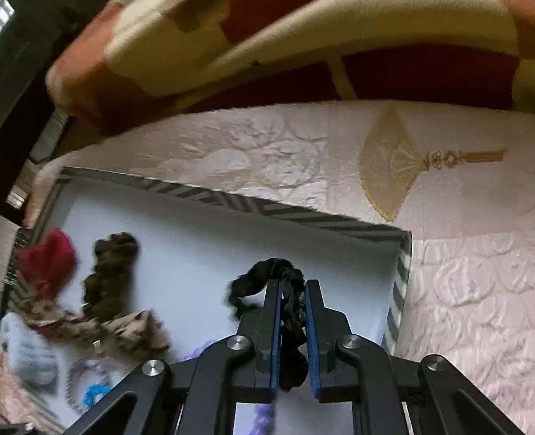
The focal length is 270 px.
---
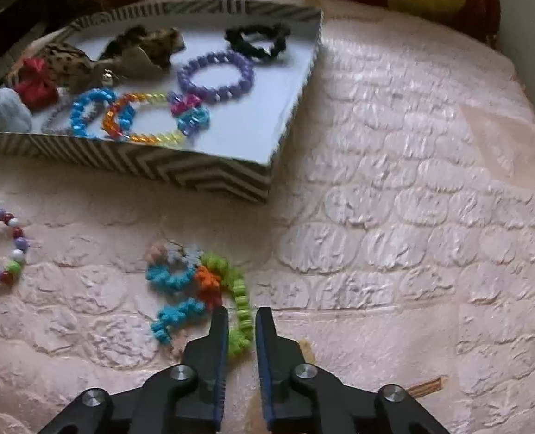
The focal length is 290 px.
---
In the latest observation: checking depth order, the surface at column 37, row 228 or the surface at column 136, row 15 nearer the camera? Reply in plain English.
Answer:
The surface at column 37, row 228 is the nearer one.
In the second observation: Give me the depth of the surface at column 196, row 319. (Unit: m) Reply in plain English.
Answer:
Around 0.126 m.
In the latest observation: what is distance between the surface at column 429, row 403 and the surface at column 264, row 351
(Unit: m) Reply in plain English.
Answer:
About 0.102 m.
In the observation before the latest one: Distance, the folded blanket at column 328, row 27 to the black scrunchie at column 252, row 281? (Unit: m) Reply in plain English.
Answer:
Around 0.155 m.
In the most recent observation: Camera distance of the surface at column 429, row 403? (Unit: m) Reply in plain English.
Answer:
Maybe 0.107 m.
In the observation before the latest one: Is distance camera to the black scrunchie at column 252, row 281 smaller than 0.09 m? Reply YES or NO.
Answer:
NO
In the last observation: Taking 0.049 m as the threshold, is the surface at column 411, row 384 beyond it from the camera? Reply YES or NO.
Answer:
YES
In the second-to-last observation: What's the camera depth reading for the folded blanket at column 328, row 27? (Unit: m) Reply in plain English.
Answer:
About 0.135 m from the camera.
